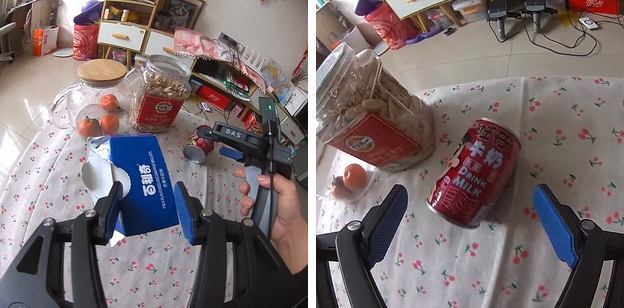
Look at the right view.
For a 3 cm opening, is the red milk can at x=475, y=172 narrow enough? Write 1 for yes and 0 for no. 0
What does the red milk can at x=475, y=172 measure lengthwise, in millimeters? Somewhere around 83 mm.
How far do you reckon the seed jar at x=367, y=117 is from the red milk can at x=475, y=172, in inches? My estimate is 4.0 in.
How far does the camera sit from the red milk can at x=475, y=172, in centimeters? 13.5 cm, roughly.
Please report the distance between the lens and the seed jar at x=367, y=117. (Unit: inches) About 5.7 in.
